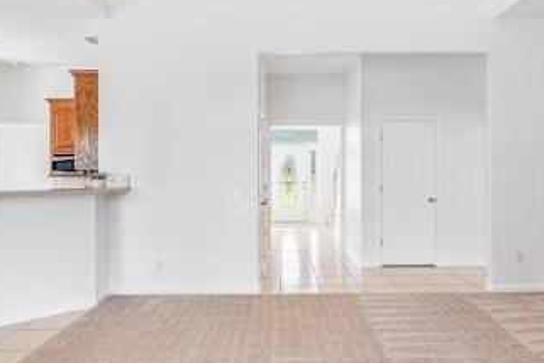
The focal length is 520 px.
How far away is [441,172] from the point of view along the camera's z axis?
706 cm

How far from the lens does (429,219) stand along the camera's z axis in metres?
7.08

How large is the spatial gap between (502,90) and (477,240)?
7.98ft

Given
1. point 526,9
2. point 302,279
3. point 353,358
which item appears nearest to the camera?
point 353,358

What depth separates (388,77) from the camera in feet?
23.1

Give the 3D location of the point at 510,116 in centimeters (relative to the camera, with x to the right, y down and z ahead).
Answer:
(250, -68, 538)

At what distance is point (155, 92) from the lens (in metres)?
5.45

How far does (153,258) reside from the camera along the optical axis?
5511 mm

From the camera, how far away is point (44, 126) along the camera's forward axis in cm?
826

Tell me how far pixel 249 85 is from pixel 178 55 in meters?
0.80

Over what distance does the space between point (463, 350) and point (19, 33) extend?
5.55m

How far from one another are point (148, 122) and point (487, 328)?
374cm

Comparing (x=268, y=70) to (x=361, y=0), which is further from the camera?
(x=268, y=70)

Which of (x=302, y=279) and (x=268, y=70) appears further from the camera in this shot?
(x=268, y=70)

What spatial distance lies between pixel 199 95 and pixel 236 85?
15.8 inches

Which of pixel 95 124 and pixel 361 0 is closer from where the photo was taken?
pixel 361 0

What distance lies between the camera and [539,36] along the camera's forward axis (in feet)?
17.6

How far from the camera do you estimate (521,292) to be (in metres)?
5.36

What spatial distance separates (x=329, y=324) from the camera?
4.38 metres

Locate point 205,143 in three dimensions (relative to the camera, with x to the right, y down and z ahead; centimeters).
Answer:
(-68, -40, 547)

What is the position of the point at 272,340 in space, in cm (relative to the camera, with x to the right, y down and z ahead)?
(1, 120, 399)

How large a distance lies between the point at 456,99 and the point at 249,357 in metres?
4.91

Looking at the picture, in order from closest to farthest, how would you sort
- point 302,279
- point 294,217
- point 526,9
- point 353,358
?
1. point 353,358
2. point 526,9
3. point 302,279
4. point 294,217
